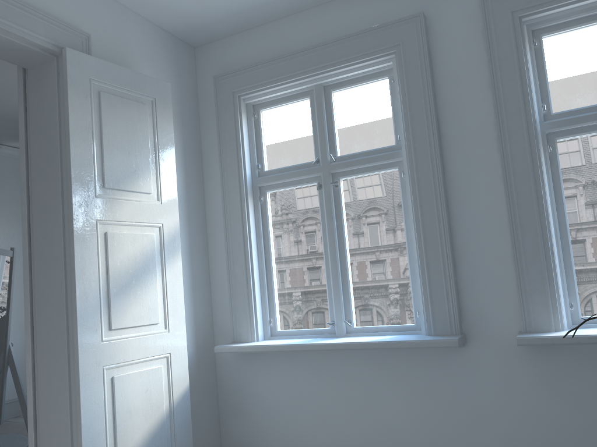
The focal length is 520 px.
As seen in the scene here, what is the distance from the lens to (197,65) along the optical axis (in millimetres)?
3637

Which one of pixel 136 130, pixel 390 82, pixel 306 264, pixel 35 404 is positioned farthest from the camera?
pixel 306 264

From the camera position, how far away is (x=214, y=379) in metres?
3.40

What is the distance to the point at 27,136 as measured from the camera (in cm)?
268

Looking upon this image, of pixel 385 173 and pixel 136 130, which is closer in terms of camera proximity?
pixel 136 130

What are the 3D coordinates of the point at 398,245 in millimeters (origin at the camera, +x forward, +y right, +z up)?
(3009, 582, -72)

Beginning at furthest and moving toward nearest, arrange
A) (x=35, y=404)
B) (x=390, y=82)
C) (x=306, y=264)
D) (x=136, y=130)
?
1. (x=306, y=264)
2. (x=390, y=82)
3. (x=136, y=130)
4. (x=35, y=404)

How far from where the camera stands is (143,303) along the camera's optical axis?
274 cm

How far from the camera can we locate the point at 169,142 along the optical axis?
3.03 metres

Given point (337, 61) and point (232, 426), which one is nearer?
point (337, 61)

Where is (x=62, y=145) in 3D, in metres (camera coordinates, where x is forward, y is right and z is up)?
(2.55, -1.16, 0.43)

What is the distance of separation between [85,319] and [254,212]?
51.3 inches

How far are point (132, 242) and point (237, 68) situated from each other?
4.61 feet

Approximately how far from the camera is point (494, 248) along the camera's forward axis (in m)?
2.70

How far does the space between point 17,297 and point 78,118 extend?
3685mm

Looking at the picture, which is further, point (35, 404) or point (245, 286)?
point (245, 286)

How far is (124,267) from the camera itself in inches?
105

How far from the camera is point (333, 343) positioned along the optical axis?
111 inches

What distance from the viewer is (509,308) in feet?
8.71

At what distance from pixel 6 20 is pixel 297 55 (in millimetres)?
1590

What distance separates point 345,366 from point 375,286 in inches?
19.9

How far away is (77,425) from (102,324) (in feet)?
1.53

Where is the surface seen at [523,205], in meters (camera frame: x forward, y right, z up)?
(2.59, 1.13, 0.14)
